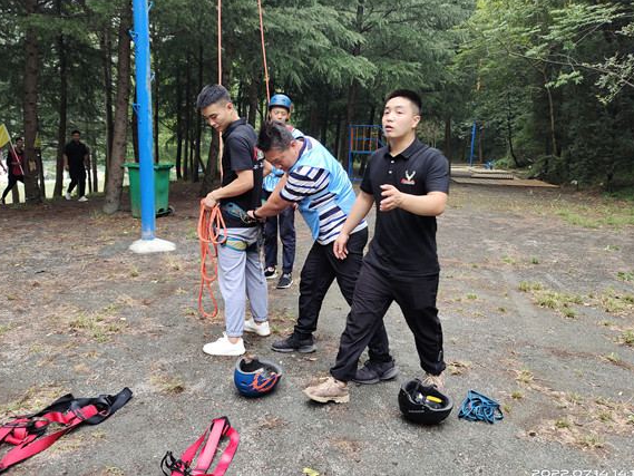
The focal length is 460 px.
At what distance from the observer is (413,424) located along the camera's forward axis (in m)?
2.89

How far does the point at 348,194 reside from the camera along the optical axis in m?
3.44

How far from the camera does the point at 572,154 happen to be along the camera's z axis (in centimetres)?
1770

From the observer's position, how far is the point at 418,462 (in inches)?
100

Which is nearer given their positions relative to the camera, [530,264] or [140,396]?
[140,396]

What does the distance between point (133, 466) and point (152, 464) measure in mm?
94

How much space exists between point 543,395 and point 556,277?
347 cm

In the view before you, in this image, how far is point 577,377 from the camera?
141 inches

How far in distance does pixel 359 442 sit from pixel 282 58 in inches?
393

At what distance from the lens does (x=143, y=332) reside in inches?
162

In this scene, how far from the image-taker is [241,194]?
3.54 m

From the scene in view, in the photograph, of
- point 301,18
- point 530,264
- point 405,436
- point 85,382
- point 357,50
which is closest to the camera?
point 405,436

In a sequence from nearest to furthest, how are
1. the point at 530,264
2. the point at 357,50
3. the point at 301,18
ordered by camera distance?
1. the point at 530,264
2. the point at 301,18
3. the point at 357,50

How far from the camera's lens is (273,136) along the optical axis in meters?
3.22

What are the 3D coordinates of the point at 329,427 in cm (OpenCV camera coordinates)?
(7, 114, 283)

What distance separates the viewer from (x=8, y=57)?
11635mm

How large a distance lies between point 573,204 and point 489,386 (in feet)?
38.6

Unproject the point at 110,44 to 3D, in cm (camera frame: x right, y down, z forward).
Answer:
(-610, -574, 1353)

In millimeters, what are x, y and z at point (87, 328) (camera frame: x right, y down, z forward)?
(-2049, 803, 4137)

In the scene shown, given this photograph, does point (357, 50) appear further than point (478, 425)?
Yes

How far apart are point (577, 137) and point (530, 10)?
5.02 metres

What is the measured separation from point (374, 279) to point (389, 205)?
639 millimetres

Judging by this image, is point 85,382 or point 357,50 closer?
point 85,382
